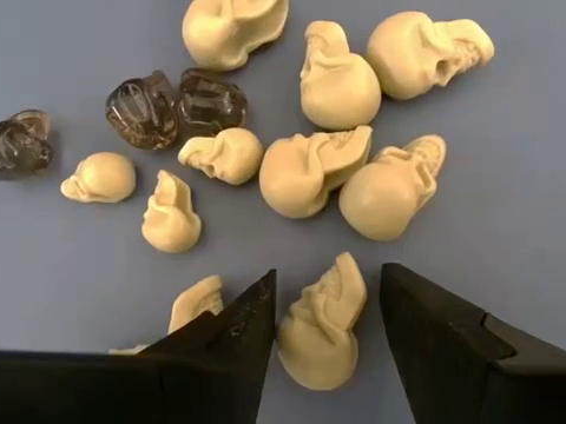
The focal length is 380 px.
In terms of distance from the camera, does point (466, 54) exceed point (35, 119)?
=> No
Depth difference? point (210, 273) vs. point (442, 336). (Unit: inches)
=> Roughly 1.7 inches
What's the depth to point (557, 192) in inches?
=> Roughly 4.0 inches
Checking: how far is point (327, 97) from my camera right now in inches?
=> Roughly 4.0 inches
